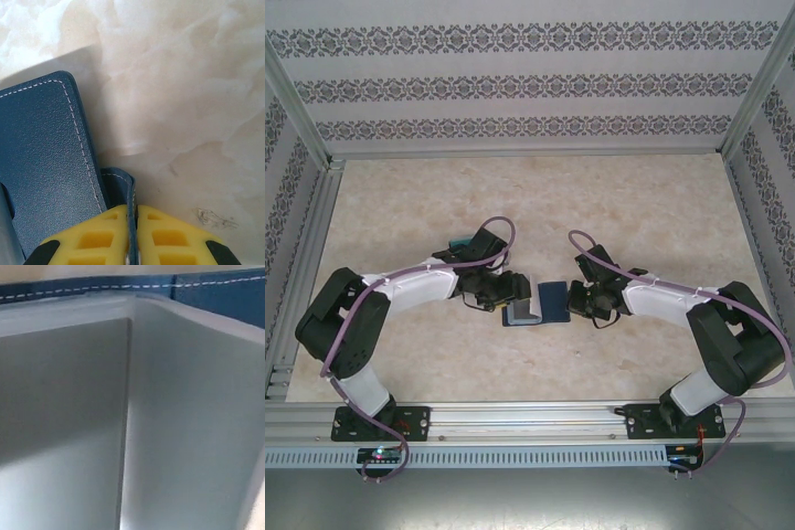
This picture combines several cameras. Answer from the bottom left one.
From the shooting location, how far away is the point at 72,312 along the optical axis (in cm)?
10.7

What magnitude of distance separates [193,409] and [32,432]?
0.135 ft

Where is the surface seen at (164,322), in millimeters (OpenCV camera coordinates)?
(8, -19, 119)

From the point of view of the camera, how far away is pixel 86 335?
0.11 metres

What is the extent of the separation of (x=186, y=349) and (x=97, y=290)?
0.03 metres

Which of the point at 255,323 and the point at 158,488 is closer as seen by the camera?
the point at 158,488

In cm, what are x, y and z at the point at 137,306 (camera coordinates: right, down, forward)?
(0.1, -2.4, 12.2)

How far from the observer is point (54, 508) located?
0.394 ft

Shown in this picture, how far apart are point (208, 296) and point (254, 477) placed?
0.07 meters

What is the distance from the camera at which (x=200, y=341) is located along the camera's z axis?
0.372 ft

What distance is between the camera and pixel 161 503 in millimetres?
131

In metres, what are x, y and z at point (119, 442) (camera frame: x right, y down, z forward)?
(-0.004, 0.013, 0.131)

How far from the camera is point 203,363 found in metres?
0.11

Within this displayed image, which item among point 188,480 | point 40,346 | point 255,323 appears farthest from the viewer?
point 255,323

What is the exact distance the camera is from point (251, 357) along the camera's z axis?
0.11 meters

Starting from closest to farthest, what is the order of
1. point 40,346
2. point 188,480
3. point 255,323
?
1. point 40,346
2. point 188,480
3. point 255,323

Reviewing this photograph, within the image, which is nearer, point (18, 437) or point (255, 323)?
point (18, 437)

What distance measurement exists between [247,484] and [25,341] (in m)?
0.06

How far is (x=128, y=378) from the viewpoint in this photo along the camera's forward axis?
0.418 feet

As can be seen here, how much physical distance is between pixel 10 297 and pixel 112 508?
0.07 metres

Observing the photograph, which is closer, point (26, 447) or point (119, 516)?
point (26, 447)

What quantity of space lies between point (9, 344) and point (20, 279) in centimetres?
2.2

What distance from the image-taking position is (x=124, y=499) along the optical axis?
0.14 m
